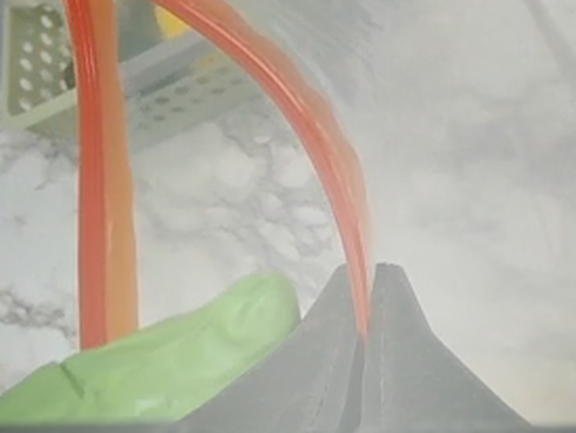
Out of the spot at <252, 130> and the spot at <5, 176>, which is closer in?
the spot at <252, 130>
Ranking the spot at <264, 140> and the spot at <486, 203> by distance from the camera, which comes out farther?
the spot at <264, 140>
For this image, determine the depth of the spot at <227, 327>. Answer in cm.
roughly 12.7 centimetres
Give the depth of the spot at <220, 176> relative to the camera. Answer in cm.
roughly 51.3 centimetres
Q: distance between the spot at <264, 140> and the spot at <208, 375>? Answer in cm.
roughly 38.6 centimetres
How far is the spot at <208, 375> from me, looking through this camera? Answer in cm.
roughly 12.5 centimetres
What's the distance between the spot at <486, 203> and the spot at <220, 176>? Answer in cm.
roughly 18.4 centimetres
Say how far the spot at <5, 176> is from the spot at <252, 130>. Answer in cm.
roughly 21.1 centimetres
